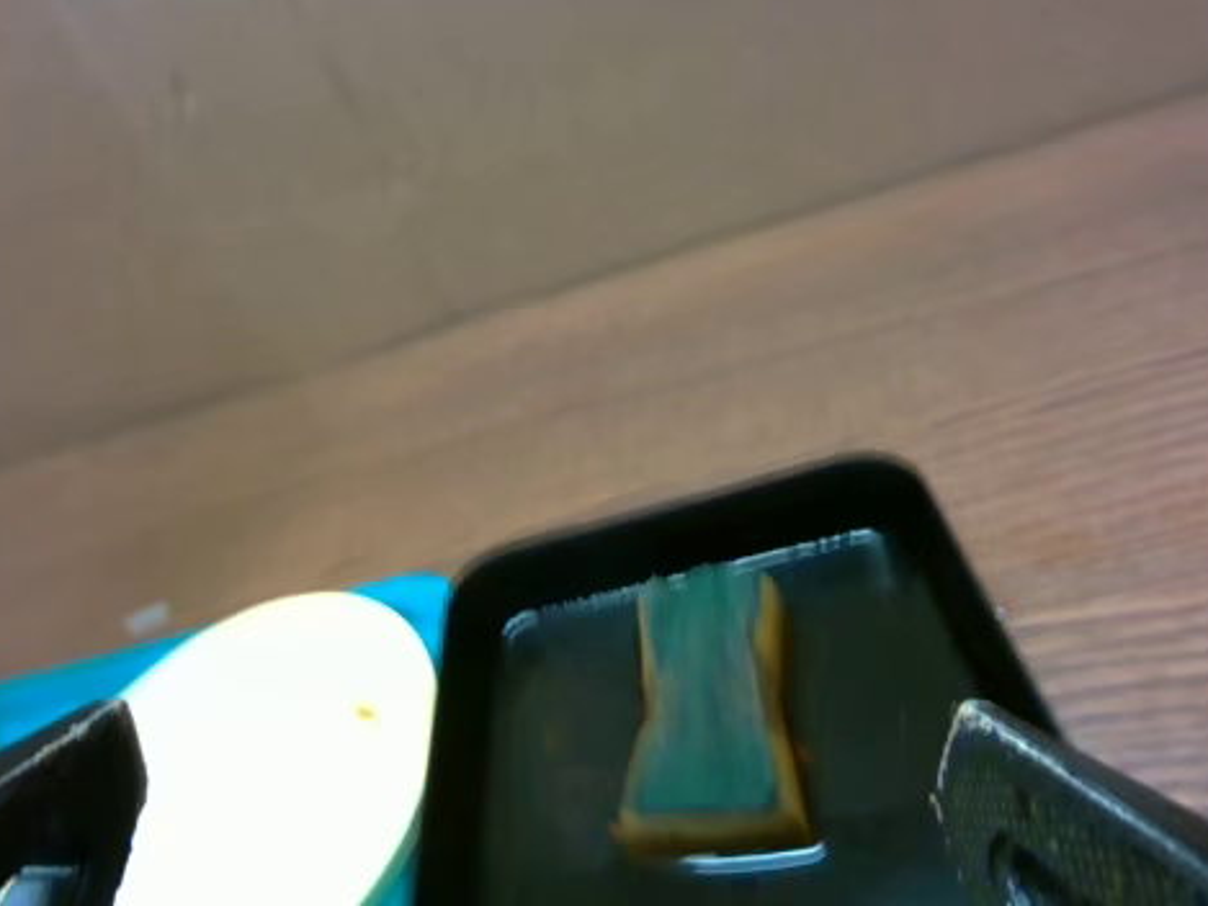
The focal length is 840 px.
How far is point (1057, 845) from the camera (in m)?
0.07
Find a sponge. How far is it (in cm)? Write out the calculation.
Location: (707, 714)
Edges: (684, 574), (716, 853)
Size in the image = √((716 − 684)² + (853 − 574)²) = 281 px
Actual size ≈ 9.4 cm
Distance = focal length × actual size ÷ size in the image = 840 × 9.4 ÷ 281 = 28.1 cm
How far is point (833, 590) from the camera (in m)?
0.31
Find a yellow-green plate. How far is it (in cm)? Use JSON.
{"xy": [276, 729], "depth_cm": 36.8}
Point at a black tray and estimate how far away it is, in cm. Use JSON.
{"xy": [498, 626], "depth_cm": 35.4}
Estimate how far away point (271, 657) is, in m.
0.40
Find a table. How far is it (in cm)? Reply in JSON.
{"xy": [1165, 317], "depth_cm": 37.9}
